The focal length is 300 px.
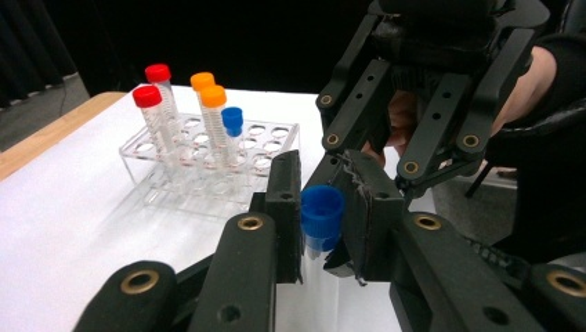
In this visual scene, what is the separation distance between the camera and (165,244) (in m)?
0.28

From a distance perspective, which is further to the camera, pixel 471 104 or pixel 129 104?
pixel 129 104

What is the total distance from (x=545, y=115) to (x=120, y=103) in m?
0.56

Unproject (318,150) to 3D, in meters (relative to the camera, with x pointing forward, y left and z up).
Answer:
(0.384, -0.033, 0.021)

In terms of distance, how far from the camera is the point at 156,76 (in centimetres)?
28.0

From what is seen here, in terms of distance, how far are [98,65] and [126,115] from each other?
3.416ft

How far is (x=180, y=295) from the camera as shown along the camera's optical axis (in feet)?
0.20

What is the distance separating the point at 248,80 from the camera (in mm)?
1041

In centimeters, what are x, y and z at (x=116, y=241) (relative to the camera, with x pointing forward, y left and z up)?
(28.4, 16.8, -7.1)

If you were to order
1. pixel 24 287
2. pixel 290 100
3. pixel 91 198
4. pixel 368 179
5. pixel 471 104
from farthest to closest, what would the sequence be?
pixel 290 100, pixel 91 198, pixel 24 287, pixel 471 104, pixel 368 179

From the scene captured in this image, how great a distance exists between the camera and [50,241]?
28.6 centimetres

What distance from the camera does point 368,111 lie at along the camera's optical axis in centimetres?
13.8

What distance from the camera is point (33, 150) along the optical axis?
443mm

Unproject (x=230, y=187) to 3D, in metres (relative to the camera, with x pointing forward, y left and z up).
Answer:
(0.288, 0.060, -0.020)

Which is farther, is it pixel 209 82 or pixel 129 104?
pixel 129 104

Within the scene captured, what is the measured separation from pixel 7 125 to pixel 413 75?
2.31 meters

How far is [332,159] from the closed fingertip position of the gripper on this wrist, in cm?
2.6

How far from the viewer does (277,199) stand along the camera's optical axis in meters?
0.07

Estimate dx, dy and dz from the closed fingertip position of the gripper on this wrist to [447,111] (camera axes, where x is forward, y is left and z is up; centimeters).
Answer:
(0.1, -4.8, 2.3)

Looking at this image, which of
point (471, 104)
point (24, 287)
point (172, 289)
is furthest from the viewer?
point (24, 287)

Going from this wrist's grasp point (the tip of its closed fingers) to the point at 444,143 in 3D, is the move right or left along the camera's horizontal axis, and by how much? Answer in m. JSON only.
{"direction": "right", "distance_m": 0.047}

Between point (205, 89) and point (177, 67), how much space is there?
1.03m

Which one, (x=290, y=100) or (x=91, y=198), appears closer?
(x=91, y=198)

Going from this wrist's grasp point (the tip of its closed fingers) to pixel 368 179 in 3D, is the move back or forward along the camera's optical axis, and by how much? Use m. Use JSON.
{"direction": "back", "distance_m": 0.031}

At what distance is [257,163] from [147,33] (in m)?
1.12

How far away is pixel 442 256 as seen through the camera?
5.8 centimetres

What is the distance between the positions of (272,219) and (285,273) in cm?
1.7
